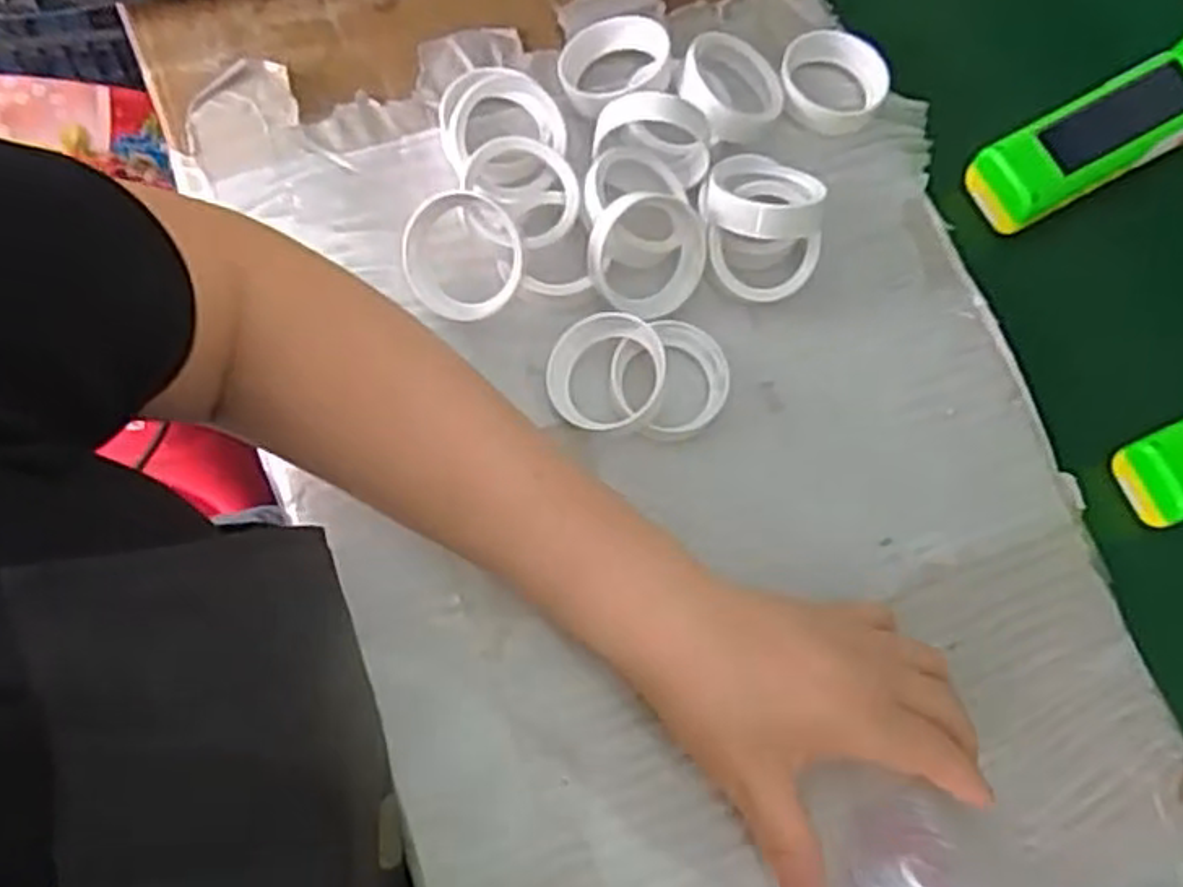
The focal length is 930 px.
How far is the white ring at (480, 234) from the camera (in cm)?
41.7
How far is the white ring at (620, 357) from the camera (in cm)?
42.3
